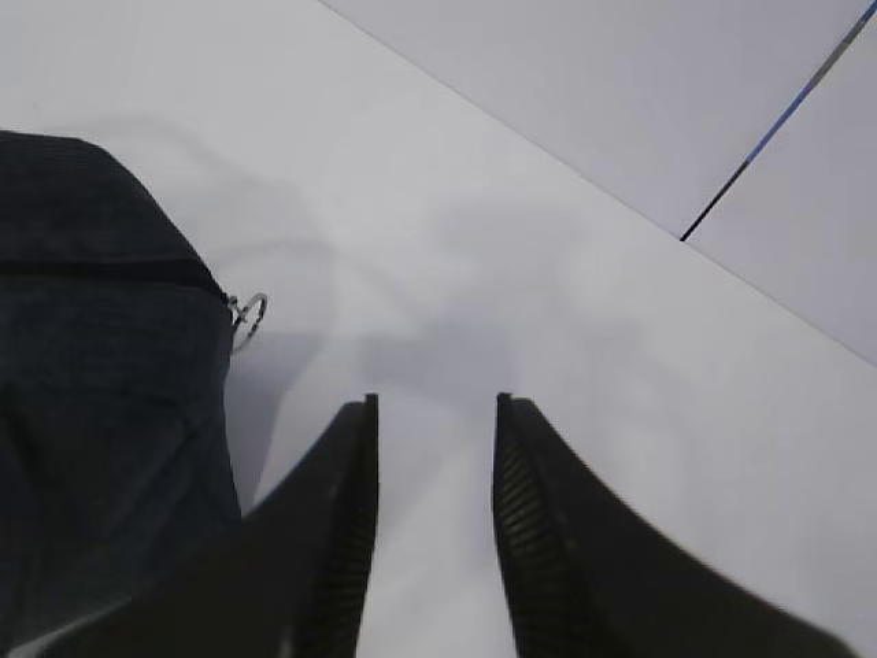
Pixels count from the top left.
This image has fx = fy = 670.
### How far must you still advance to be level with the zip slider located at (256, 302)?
27.3 centimeters

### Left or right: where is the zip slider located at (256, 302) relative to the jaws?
left

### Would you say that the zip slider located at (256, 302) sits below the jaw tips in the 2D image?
no

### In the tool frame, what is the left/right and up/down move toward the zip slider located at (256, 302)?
10.3 centimeters left; 9.4 centimeters down

